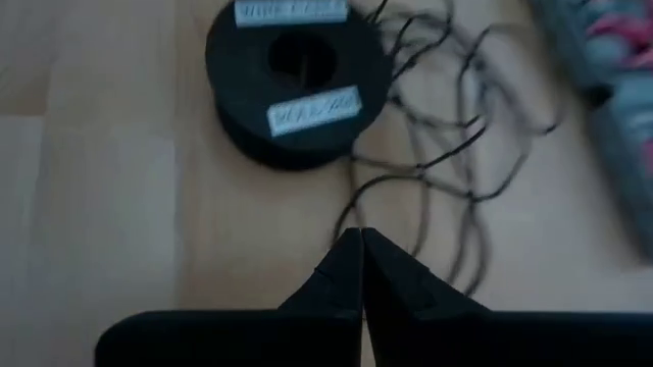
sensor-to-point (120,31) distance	13.7 cm.
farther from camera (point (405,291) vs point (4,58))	Point (4,58).
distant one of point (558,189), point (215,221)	Point (558,189).
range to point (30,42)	12.4 cm.
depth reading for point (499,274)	17.3 cm.
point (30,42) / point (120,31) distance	3.1 cm.
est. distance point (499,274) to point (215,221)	14.5 cm.
